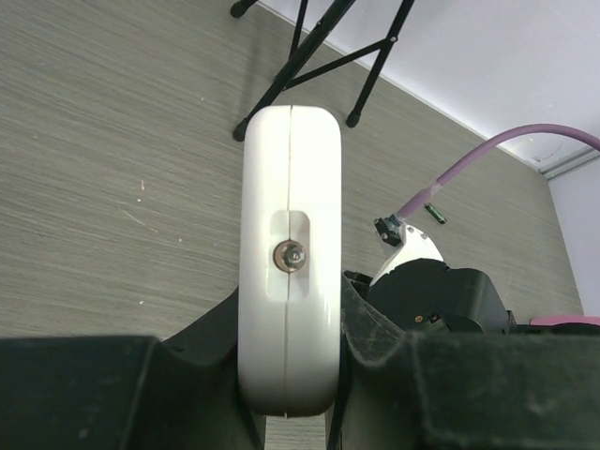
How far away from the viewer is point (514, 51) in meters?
0.70

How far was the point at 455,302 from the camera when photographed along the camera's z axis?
0.693 feet

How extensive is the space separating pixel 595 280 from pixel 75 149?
948mm

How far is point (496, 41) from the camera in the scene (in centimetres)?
69.3

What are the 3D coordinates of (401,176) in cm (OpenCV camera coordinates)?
(16.3, -7.7, 64.7)

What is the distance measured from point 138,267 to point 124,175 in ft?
0.31

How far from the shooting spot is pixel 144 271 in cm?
37.6

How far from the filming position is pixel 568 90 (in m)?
0.77

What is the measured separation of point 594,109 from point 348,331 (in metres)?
0.97

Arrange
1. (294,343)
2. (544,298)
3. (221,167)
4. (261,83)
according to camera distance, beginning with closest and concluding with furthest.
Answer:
(294,343) < (221,167) < (261,83) < (544,298)

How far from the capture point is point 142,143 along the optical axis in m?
0.42

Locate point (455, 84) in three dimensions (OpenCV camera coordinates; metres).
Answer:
(0.299, -0.270, 0.776)

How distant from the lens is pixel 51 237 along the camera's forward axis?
344mm

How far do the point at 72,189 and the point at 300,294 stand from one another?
0.36 m

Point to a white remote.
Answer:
(291, 206)

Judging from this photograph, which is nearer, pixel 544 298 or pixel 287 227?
pixel 287 227

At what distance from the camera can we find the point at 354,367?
0.06m

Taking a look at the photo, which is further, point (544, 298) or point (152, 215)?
point (544, 298)
